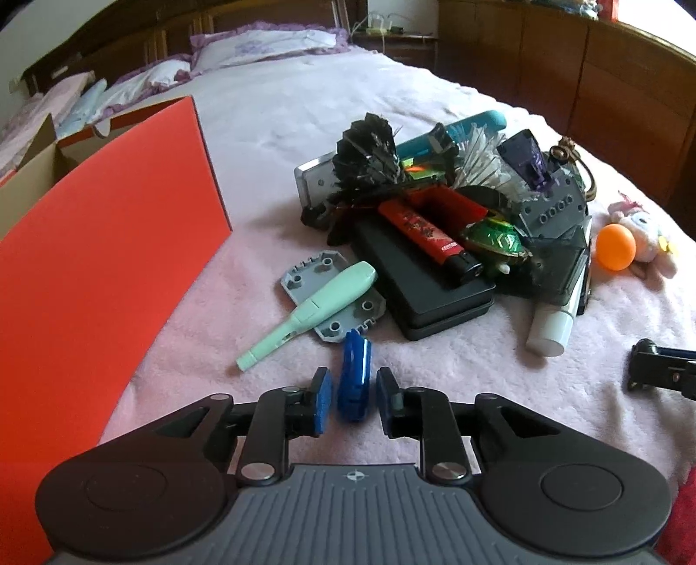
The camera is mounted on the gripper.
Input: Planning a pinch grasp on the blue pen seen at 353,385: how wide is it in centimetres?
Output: 1.4 centimeters
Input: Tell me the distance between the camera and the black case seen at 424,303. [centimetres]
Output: 17.7 centimeters
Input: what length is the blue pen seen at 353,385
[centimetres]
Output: 4.7 centimeters
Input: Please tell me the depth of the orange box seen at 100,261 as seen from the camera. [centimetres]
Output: 13.3 centimeters
